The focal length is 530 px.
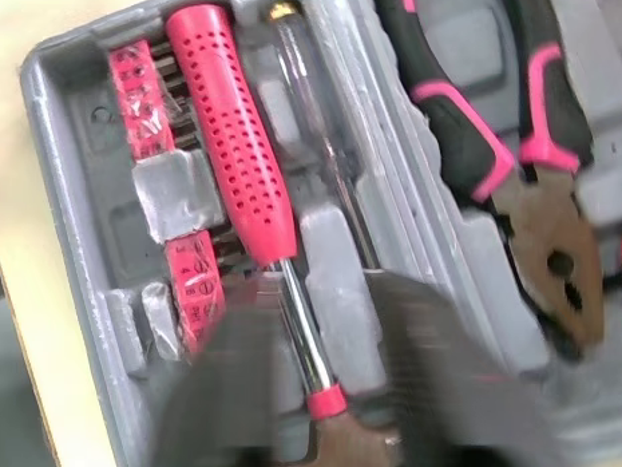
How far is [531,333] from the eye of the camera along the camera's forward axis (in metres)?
0.172

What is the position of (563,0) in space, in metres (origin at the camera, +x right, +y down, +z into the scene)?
(0.088, -0.081, 0.190)

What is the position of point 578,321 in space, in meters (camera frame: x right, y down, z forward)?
(0.085, 0.028, 0.171)

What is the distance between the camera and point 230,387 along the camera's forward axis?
6.5cm

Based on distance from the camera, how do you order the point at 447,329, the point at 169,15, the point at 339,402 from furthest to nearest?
1. the point at 169,15
2. the point at 339,402
3. the point at 447,329

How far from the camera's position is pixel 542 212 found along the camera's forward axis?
6.92 inches

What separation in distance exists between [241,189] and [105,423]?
0.093m

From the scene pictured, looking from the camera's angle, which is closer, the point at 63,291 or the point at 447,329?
the point at 447,329

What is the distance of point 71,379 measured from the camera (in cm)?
19.3

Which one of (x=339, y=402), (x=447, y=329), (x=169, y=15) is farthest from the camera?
(x=169, y=15)

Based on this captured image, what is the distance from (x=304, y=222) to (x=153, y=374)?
0.246 feet

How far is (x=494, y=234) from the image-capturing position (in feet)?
0.580

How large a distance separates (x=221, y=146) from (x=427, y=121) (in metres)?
0.072

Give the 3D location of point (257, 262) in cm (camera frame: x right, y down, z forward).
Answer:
(-1.9, 1.0, 18.0)

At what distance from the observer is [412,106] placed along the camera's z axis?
0.185m

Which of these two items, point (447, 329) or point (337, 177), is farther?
point (337, 177)

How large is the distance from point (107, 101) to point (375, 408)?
15.1 centimetres

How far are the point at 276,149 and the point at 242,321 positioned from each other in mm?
123

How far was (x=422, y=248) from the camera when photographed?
0.573ft

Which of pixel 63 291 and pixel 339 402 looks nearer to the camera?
pixel 339 402

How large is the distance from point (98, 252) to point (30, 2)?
0.115m

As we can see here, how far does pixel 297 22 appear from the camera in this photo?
19.6 centimetres

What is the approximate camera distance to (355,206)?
0.604 ft
